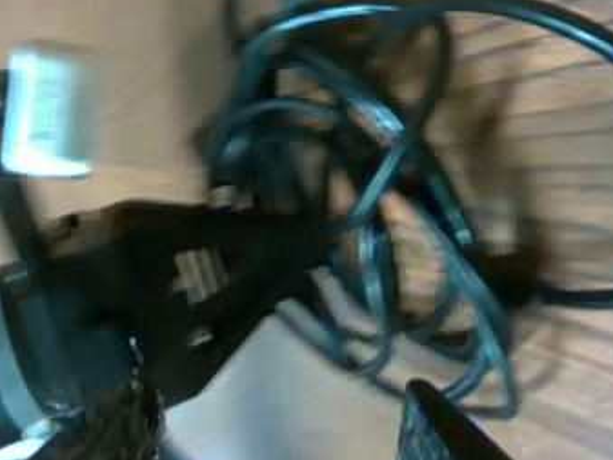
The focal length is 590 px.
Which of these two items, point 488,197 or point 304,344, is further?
point 304,344

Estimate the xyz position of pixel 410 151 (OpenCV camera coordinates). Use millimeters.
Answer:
(27, -21, 156)

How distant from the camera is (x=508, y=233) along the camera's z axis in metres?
0.163

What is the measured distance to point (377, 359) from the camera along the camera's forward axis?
0.221 metres

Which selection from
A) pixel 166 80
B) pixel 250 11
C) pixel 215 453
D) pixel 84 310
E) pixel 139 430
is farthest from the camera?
pixel 215 453

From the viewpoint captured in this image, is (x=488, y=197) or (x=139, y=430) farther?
(x=488, y=197)

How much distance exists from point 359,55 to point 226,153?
6.5 cm

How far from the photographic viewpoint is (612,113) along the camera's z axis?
0.126m

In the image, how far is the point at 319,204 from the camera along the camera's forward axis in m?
0.225

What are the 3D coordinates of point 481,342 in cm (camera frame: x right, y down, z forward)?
(5.1, 3.3, 17.9)

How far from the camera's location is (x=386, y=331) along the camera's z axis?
207mm

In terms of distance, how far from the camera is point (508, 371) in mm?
173

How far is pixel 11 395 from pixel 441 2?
0.167 meters

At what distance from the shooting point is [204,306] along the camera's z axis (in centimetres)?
20.8

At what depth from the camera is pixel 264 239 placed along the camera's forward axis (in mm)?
219

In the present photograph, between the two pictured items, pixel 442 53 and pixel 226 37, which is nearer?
pixel 442 53

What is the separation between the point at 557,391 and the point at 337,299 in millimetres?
95

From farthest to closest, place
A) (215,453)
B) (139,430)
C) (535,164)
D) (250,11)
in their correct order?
(215,453) > (250,11) > (535,164) > (139,430)

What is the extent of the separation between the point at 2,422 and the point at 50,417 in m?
0.016

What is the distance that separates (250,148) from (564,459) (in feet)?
0.467

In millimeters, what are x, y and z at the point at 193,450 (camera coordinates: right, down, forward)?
(-116, 224, 614)

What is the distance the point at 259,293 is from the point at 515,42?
0.420 feet

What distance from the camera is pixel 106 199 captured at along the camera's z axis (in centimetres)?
48.3
